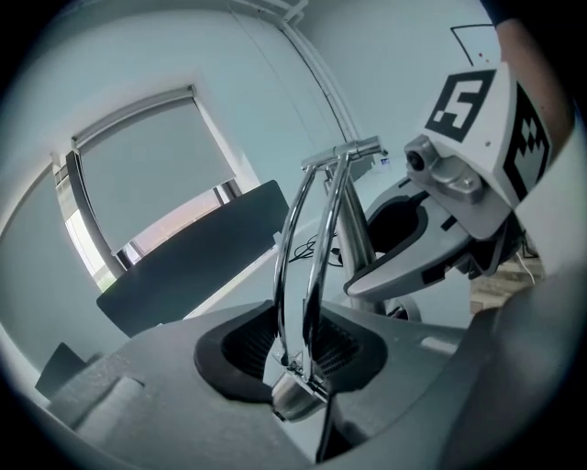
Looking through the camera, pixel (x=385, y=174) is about 32 inches away.
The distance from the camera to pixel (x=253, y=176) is 23 inches.
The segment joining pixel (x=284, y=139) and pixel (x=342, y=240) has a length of 31 inches.
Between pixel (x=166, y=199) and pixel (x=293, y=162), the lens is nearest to pixel (x=166, y=199).
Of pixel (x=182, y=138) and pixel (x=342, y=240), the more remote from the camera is pixel (x=182, y=138).
